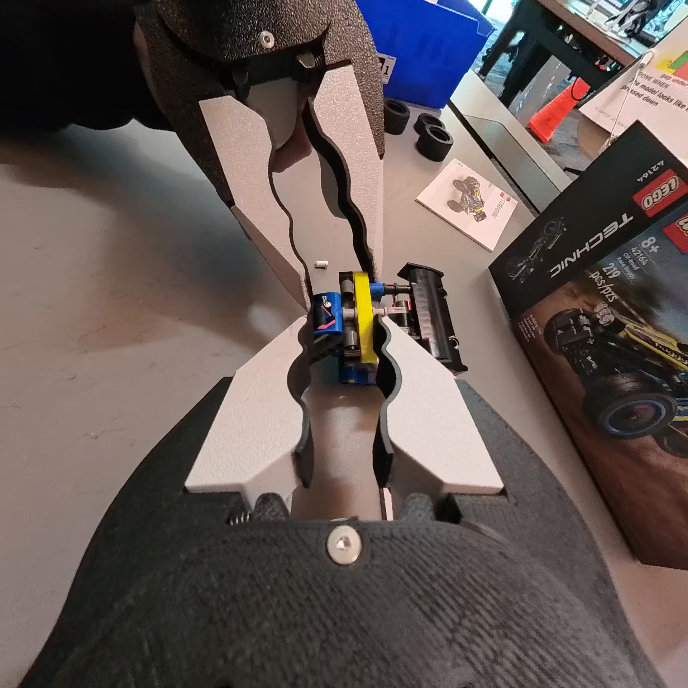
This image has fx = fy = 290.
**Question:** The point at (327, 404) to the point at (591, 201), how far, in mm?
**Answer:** Around 239 millimetres.

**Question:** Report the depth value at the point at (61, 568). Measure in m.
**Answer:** Maybe 0.12 metres.

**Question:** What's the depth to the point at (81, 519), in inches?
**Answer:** The point at (81, 519) sits about 5 inches away.

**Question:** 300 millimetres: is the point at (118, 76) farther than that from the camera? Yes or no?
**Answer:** No.

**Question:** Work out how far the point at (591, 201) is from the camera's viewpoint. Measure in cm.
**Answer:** I'd estimate 21 centimetres.

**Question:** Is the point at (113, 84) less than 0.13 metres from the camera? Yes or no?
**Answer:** No.

